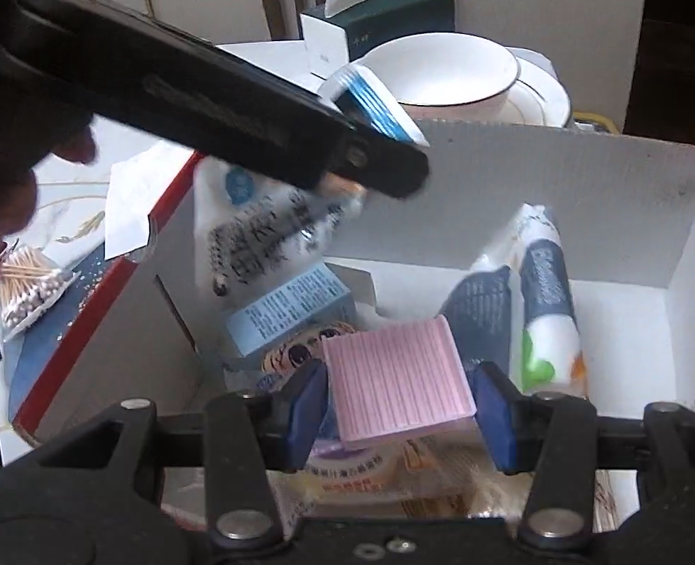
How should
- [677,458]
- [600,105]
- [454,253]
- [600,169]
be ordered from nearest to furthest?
[677,458], [600,169], [454,253], [600,105]

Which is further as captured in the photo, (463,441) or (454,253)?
(454,253)

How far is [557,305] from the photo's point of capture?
20.3 cm

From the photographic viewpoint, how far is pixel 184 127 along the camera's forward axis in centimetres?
10.9

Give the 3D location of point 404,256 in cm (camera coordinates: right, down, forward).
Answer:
(3.6, -1.7, 33.8)

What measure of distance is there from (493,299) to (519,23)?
1.126 m

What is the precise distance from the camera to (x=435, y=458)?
21.5 cm

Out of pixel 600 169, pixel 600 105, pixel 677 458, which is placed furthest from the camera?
pixel 600 105

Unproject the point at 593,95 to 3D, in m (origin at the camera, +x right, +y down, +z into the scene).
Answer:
(0.639, -0.489, 1.216)

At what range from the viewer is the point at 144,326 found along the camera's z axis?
9.64 inches

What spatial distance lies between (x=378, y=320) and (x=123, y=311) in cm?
13.7

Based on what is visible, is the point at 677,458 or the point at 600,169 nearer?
the point at 677,458

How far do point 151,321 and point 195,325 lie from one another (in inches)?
1.58

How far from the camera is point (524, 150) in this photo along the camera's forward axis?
25.9cm

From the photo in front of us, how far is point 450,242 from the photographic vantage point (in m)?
0.318

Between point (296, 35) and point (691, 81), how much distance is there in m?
1.790

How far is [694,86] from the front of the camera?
6.023 ft

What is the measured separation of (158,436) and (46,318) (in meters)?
0.333

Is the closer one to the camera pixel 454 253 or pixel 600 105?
pixel 454 253

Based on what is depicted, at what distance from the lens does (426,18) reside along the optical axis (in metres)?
0.504

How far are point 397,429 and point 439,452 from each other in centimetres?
8.5

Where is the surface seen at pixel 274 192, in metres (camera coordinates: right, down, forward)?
(-0.028, -0.034, 0.198)

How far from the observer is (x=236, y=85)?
10.9cm
